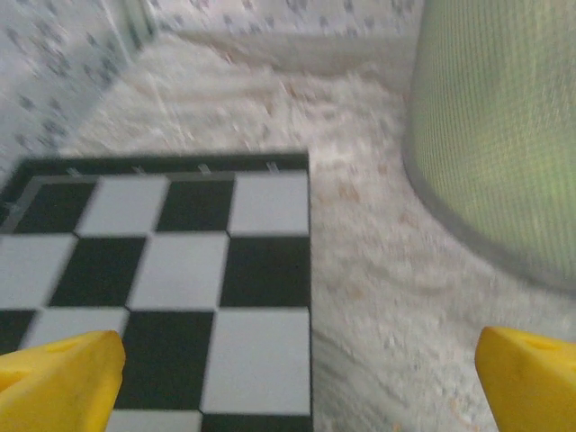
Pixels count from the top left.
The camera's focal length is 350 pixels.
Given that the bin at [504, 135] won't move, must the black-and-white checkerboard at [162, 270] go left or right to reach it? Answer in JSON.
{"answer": "right"}
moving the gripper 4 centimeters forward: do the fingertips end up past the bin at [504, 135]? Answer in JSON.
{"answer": false}
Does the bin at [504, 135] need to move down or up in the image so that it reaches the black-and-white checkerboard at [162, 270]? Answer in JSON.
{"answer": "down"}
